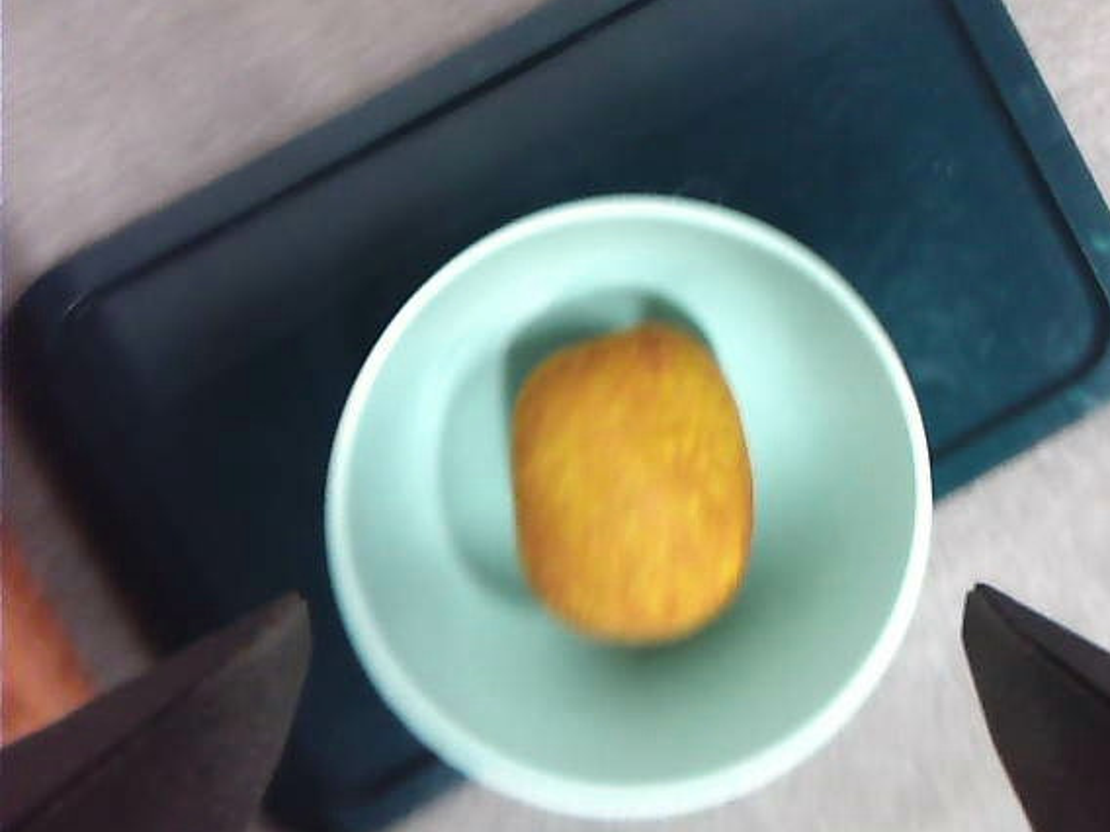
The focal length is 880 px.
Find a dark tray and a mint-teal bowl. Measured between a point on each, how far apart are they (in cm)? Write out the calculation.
Dark tray: at (919, 165), depth ~ 23.6 cm
Mint-teal bowl: at (860, 577), depth ~ 19.2 cm
Offset across the image ~ 10.4 cm
Depth offset = 23.6 - 19.2 = 4.4 cm
Total distance = sqrt(offset across the image**2 + depth offset**2) = sqrt(10.4**2 + 4.4**2) = 11.3 cm
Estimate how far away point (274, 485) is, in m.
0.23
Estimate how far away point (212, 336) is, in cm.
22.6
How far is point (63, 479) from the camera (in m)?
0.22
